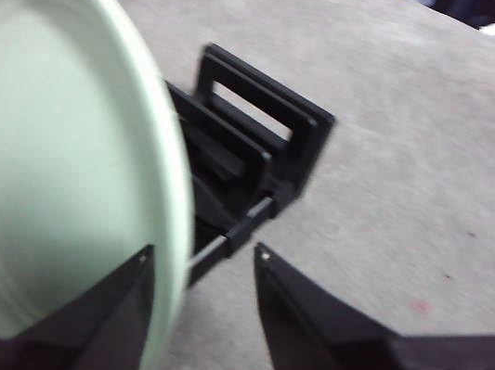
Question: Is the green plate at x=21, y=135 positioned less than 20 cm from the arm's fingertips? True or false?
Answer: true

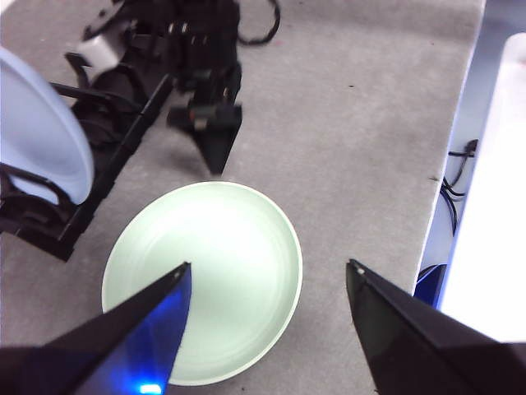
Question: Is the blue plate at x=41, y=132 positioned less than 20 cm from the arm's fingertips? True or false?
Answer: false

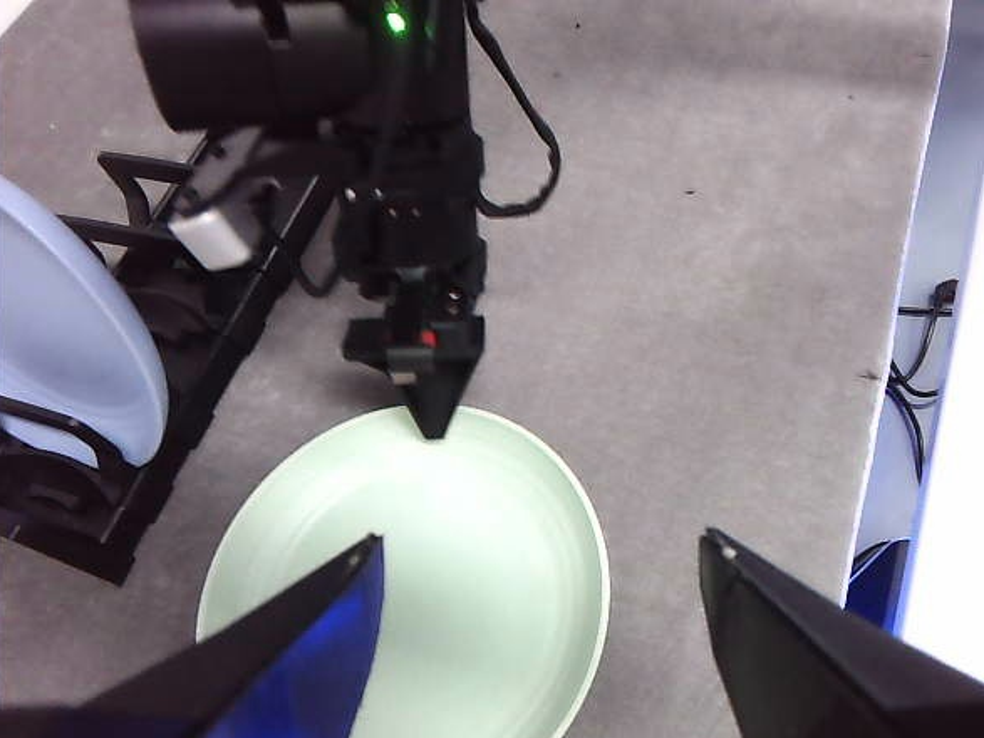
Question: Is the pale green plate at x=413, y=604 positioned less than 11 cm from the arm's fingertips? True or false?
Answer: false

